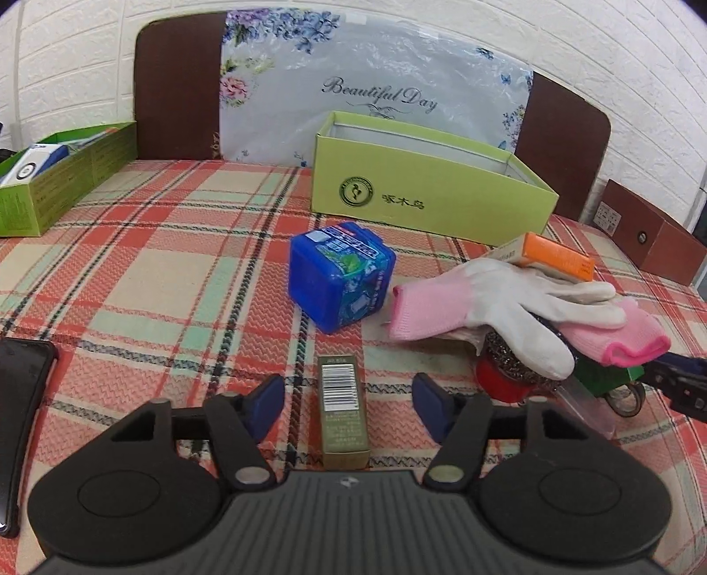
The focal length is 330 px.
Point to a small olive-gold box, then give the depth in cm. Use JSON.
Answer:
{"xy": [343, 414], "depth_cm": 15.7}

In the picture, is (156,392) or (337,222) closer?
(156,392)

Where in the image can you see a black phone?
(18, 398)

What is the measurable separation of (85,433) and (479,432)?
197 mm

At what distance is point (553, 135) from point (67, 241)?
28.62 inches

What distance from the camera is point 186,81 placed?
383mm

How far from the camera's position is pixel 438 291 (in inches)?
8.57

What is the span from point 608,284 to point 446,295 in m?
0.130

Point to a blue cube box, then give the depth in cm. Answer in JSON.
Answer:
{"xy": [339, 277], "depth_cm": 19.9}

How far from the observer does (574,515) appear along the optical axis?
0.039 metres

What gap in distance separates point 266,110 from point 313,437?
457mm

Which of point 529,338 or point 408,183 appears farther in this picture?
point 408,183

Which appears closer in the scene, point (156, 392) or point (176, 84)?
point (156, 392)

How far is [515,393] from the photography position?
195mm

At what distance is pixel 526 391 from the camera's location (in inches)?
7.63

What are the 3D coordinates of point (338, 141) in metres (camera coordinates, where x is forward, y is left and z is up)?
(0.295, 0.010, 0.153)

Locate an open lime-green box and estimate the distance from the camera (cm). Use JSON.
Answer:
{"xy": [424, 195], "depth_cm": 32.9}

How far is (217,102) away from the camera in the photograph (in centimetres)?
41.2

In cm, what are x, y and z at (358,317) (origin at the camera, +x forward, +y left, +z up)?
(23.9, -0.7, -1.3)

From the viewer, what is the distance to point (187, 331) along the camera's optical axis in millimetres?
207

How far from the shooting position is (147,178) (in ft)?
1.262
